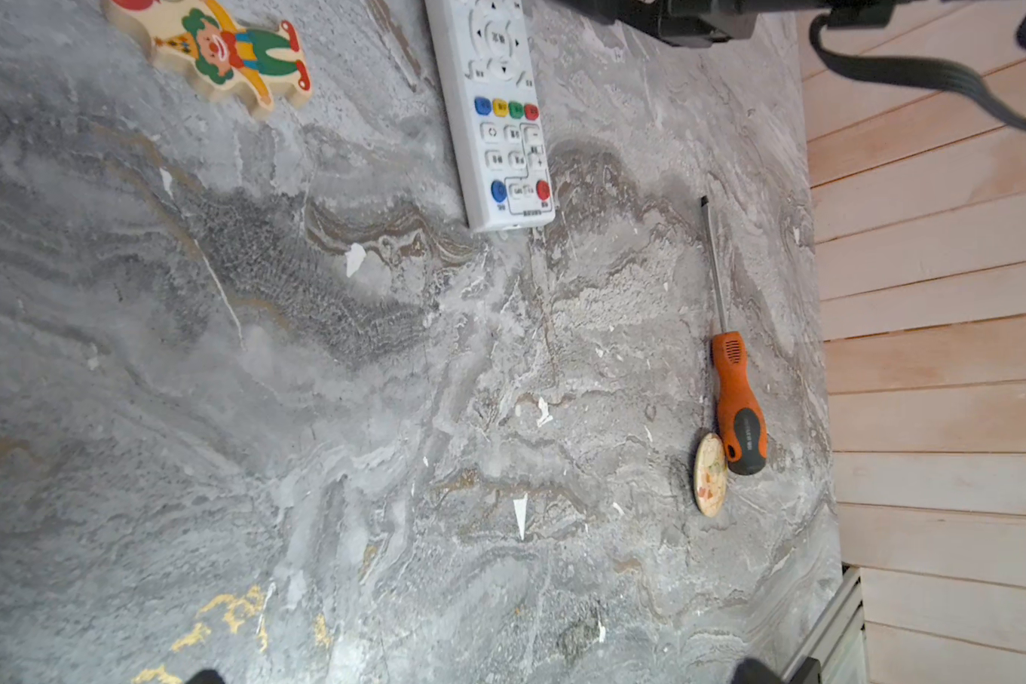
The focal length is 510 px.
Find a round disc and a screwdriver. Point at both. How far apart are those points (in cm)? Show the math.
Round disc: pixel (710, 465), depth ≈ 36.6 cm
Screwdriver: pixel (740, 415), depth ≈ 37.5 cm
Gap across the image ≈ 4.3 cm
Depth gap = 37.5 - 36.6 = 0.9 cm
Distance = √(gap across the image² + depth gap²) = √(4.3² + 0.9²) = 4.4 cm
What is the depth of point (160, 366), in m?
0.15
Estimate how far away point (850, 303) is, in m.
0.64
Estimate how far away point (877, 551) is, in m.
0.65
